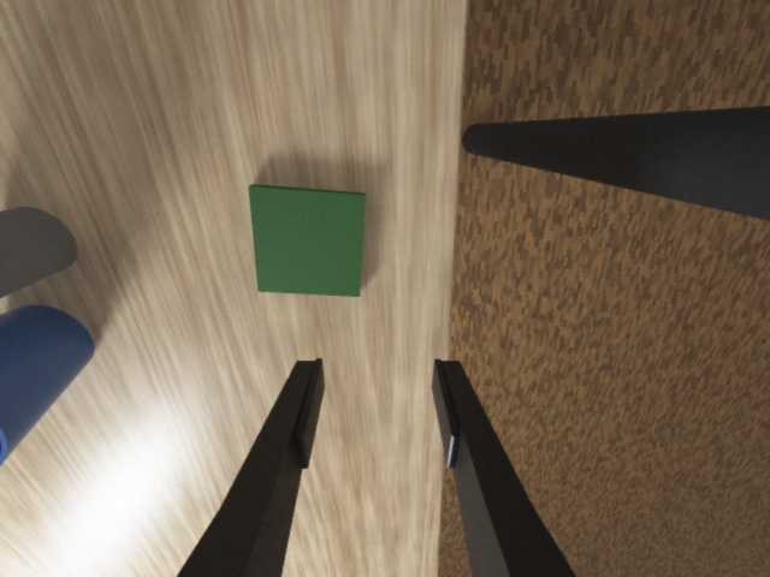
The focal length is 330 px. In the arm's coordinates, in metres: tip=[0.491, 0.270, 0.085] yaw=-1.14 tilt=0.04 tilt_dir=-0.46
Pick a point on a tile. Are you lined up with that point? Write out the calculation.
Tile: pixel (307, 239)
Where the gripper would land: (373, 250)
Error right in the picture ~ -0.045 m
Error up in the picture ~ 0.011 m
Picture right, in the arm's axes = (cos(yaw), sin(yaw)) = (cos(-1.14), sin(-1.14)) = (0.418, -0.909)
Picture up, in the arm's axes = (-sin(yaw), cos(yaw)) = (0.909, 0.418)
Move = error right * picture right + error up * picture up = -0.045 * (0.418, -0.909) + 0.011 * (0.909, 0.418) = (-0.009, 0.046) m
Target = tip + move = (0.491, 0.270) + (-0.009, 0.046) = (0.482, 0.316) m
Length of the move = sqrt((-0.009)**2 + 0.046**2) = 0.047 m
Lined up (within 0.02 m)? 0.047 >= 0.02, so no
